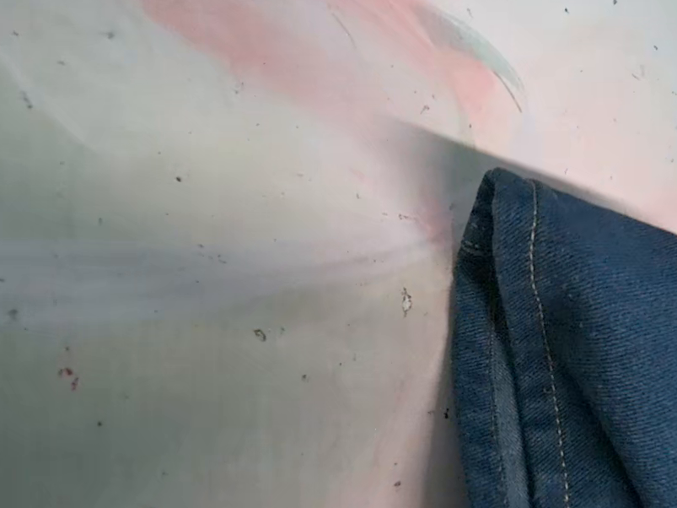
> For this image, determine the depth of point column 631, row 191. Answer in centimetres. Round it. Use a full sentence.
Measured from the camera, point column 631, row 191 is 25cm away.
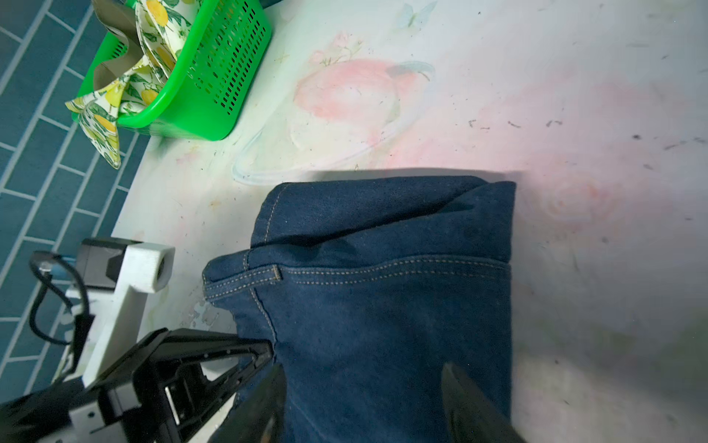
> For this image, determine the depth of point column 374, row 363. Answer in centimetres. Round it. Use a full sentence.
Measured from the camera, point column 374, row 363 is 15cm away.
